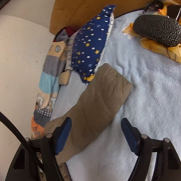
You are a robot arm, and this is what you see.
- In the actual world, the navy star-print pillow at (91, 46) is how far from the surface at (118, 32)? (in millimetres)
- 111 mm
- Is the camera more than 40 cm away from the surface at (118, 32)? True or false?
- False
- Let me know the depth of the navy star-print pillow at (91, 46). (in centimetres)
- 27.6 cm
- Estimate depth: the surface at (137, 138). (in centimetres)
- 6.4 cm
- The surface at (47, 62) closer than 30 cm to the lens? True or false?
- False
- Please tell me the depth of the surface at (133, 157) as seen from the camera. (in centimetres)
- 10.7 cm
